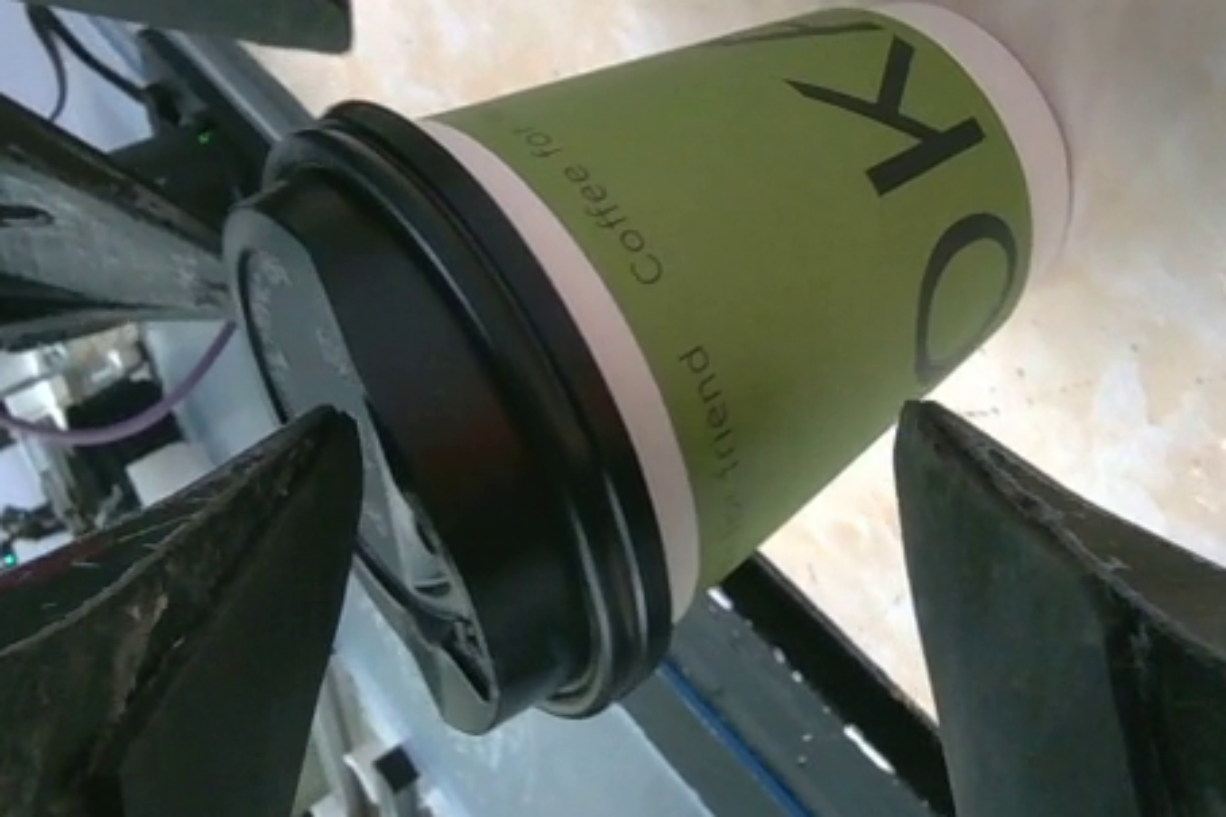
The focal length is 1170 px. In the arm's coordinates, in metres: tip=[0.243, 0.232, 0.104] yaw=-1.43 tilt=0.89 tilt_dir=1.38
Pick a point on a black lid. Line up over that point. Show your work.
Black lid: pixel (407, 323)
Spot straight below the gripper: (627, 423)
Offset right in the image ≈ -0.011 m
Offset up in the image ≈ 0.021 m
Image right, in the arm's axes = (cos(yaw), sin(yaw)) = (cos(-1.43), sin(-1.43)) = (0.140, -0.990)
Image up, in the arm's axes = (-sin(yaw), cos(yaw)) = (0.990, 0.140)
Move = offset right · image right + offset up · image up = -0.011 · (0.140, -0.990) + 0.021 · (0.990, 0.140) = (0.019, 0.014) m
Goal = tip + move = (0.243, 0.232) + (0.019, 0.014) = (0.262, 0.246) m
Length of the move = √(0.019² + 0.014²) = 0.024 m
Lined up before moving (within 0.02 m)? 0.024 ≥ 0.02, so no
